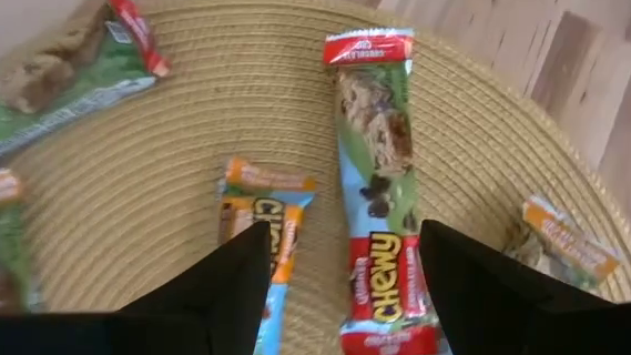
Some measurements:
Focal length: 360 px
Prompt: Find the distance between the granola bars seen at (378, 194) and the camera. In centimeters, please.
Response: approx. 14.7 centimeters

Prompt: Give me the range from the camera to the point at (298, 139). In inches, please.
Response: approx. 6.6 inches

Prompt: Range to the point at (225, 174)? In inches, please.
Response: approx. 6.3 inches

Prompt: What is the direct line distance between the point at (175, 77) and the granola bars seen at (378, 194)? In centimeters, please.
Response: approx. 10.9 centimeters

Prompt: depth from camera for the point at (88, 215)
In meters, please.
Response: approx. 0.155 meters

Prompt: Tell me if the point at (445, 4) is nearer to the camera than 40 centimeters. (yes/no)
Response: yes

